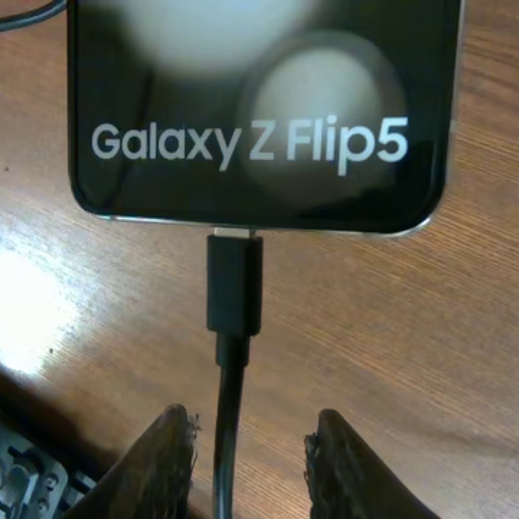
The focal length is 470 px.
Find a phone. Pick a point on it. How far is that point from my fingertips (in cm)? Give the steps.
Where the fingertips would meet: pixel (254, 430), depth ~ 9.5 cm
Phone: pixel (264, 107), depth ~ 8.1 cm
Forward = object depth - fingertip depth = 8.1 - 9.5 = -1.4 cm
Right of the fingertips ~ 0.2 cm
Down from the fingertips ~ -6.1 cm
Total distance = sqrt(forward**2 + right**2 + down**2) = sqrt((-1.4)**2 + 0.2**2 + (-6.1)**2) = 6.3 cm
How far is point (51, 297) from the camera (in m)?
0.359
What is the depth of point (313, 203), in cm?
8.0
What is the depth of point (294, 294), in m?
0.303
